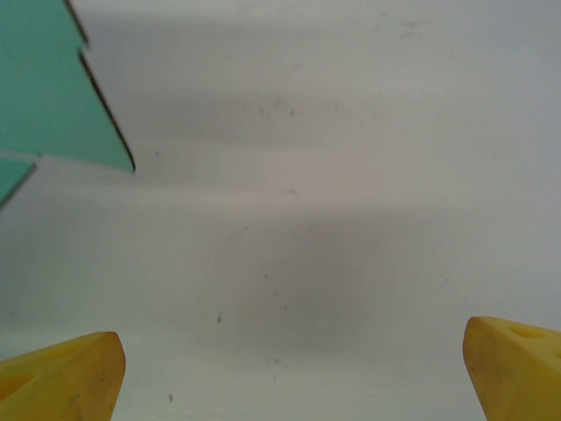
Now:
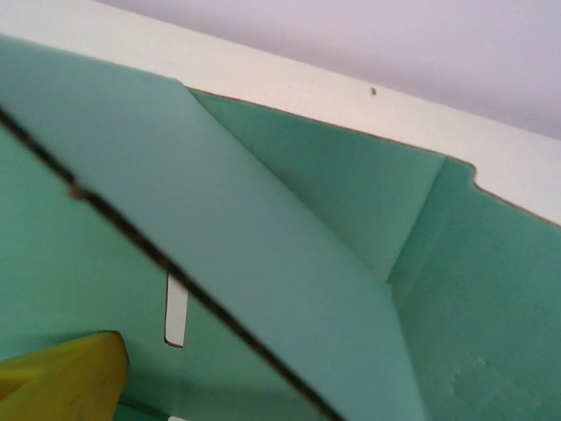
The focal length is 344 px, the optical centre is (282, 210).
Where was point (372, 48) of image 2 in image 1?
out of view
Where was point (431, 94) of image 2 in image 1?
out of view
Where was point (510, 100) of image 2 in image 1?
out of view
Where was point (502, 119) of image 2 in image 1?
out of view
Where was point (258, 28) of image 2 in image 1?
out of view
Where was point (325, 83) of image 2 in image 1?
out of view
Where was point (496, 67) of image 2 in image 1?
out of view
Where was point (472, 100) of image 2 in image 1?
out of view
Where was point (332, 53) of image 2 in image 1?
out of view
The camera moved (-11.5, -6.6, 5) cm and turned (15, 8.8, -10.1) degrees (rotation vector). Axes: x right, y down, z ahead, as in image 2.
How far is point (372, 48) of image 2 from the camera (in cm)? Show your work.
In image 1: out of view, so can't triangulate
Estimated depth ≈ 35.9 cm
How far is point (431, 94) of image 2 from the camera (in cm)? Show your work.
In image 1: out of view, so can't triangulate
Estimated depth ≈ 38.9 cm
